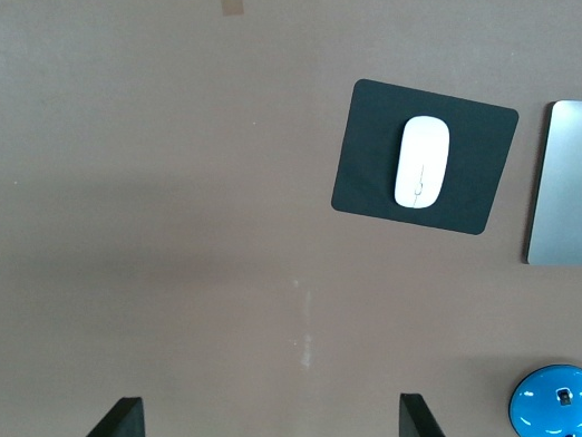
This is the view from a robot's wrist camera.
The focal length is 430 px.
what is distance of point (106, 225) to the camera
Roughly is fine. Answer: 22 inches
Give a pixel on the mouse, and its distance along the optical axis in inches. Answer: (422, 163), 21 inches
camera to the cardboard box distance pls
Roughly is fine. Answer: No cardboard box visible
